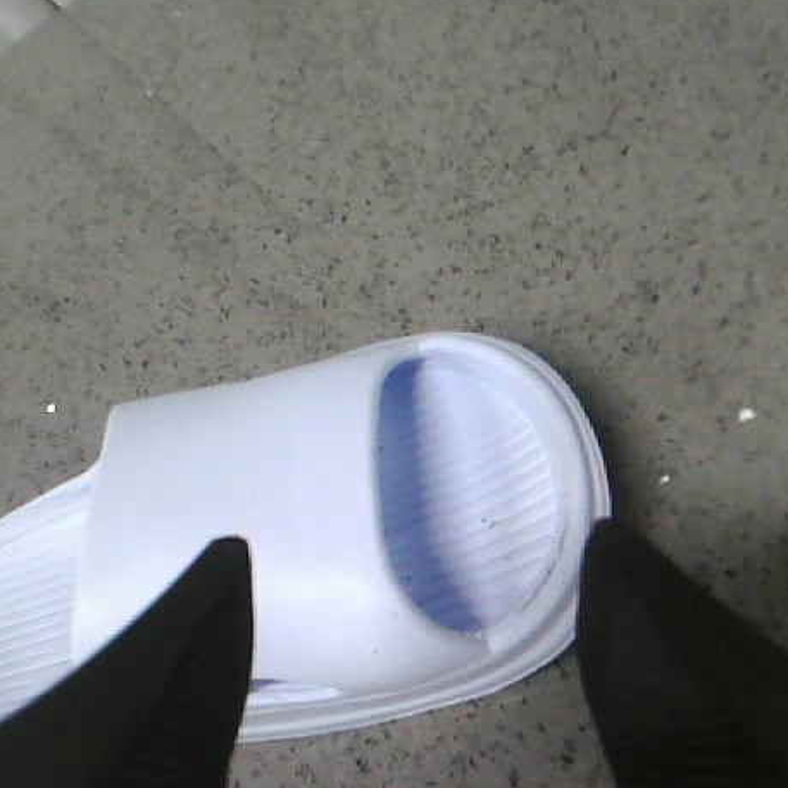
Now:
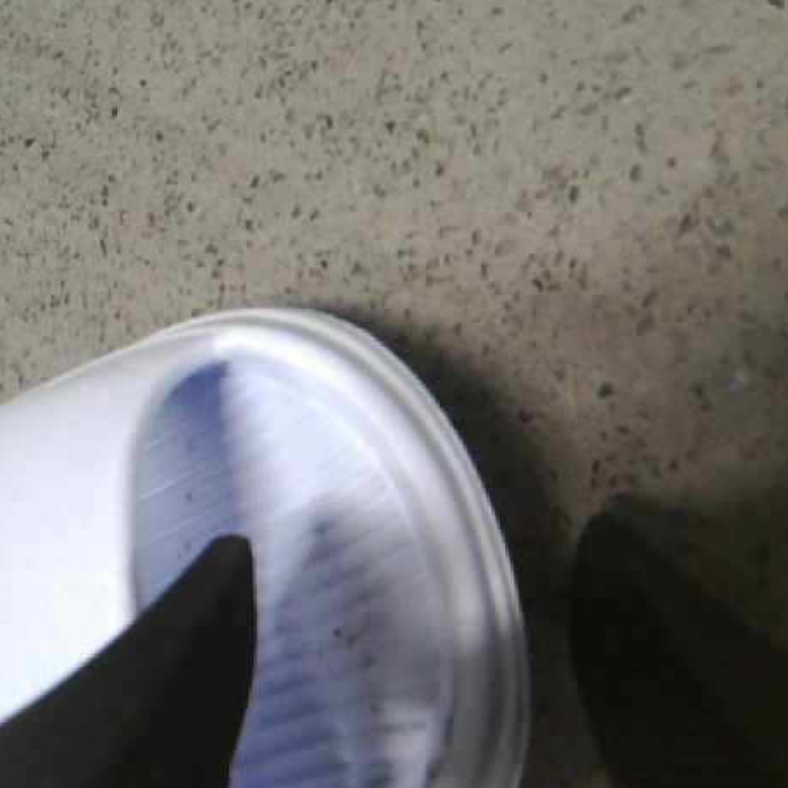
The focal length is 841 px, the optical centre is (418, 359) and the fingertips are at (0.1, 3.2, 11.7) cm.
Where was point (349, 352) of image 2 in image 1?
[510, 352]
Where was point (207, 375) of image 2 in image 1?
[410, 366]
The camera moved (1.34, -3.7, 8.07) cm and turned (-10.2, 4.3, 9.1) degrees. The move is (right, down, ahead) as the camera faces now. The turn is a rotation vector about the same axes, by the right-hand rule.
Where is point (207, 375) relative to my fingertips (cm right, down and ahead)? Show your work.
In image 1: (410, 366)
Lens distortion: small
Without the rotation = (410, 366) rotated by (10.2, -4.3, -9.1) degrees = (335, 222)
Disparity in y = 222 − 375 = -153 px
Pixels from centre = 222 − 359 = -137 px
Depth = (focal length × move down − pixels from centre × move ahead) / disparity = (841 × (-3.7) − (-137) × 8.07) / (-153) = (-3111.7 − (-1105.59)) / (-153) = -2006.11 / (-153) = 13.1 cm
Right of the camera = (x − centre x) × depth / focal length = (207 − 418) × 13.1 / 841 = -3.3 cm
Down from the camera = (y − centre y) × depth / focal length = (375 − 359) × 13.1 / 841 = 0.2 cm
From the fingertips = (right, down, depth) − fingertips = (-3.3, 0.2, 13.1) − (0.1, 3.2, 11.7) = (-3.4, -3.0, 1.4) cm
Is that point where the fingertips would close? no
